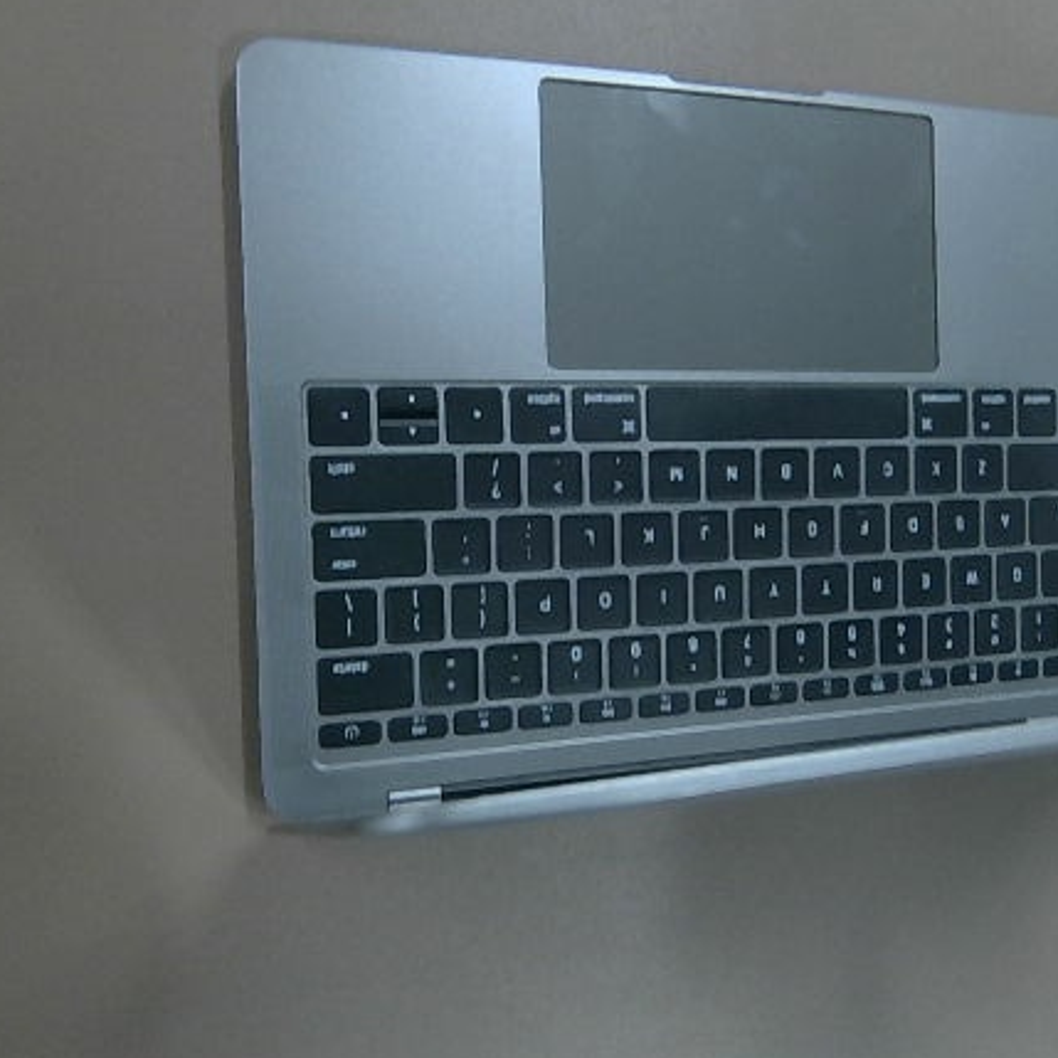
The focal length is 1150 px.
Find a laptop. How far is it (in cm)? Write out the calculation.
Location: (691, 415)
Edges: (680, 81), (704, 793)
Apparent size = √((704 − 680)² + (793 − 81)²) = 712 px
True size ≈ 22.1 cm
Depth = focal length × true size / apparent size = 1150 × 22.1 / 712 = 35.7 cm
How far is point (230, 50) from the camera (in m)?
0.31
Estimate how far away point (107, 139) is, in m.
0.30
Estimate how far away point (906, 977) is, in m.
0.40
